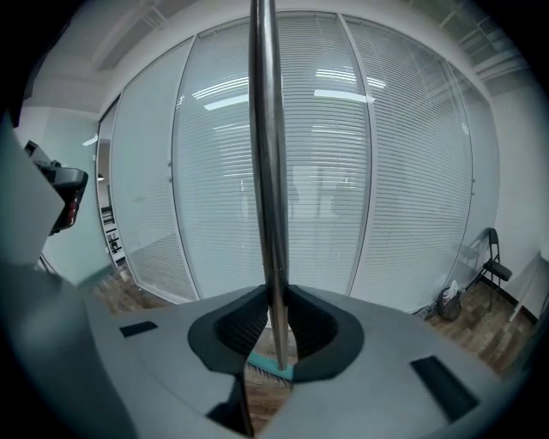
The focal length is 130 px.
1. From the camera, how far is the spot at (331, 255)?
63.3 cm
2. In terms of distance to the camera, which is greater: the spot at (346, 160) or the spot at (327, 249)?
the spot at (327, 249)
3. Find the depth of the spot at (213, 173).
59.9 cm
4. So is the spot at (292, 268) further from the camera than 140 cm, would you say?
no
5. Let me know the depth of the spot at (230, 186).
60.7 cm
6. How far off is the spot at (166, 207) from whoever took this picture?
68.5 cm
